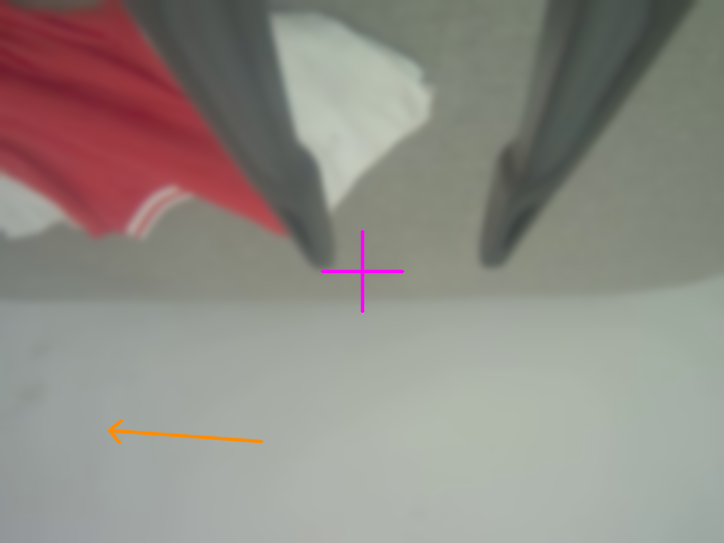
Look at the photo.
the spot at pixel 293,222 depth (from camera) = 8.7 centimeters.
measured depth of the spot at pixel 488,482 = 51.1 centimeters.
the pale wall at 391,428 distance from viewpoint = 57.0 centimeters.
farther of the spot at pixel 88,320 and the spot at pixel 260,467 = The spot at pixel 88,320.
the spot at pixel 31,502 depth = 60.5 centimeters.
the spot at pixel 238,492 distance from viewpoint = 56.2 centimeters.
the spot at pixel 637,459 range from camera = 48.9 centimeters.
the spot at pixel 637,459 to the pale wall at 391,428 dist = 37.1 centimeters.
